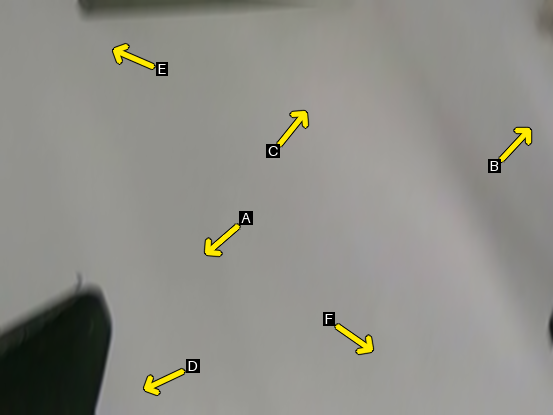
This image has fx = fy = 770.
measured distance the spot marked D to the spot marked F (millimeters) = 139
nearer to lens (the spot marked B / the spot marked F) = spot marked F
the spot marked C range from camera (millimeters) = 495
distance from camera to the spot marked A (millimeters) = 422
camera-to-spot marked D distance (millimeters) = 377
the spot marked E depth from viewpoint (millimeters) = 446
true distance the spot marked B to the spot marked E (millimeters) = 336
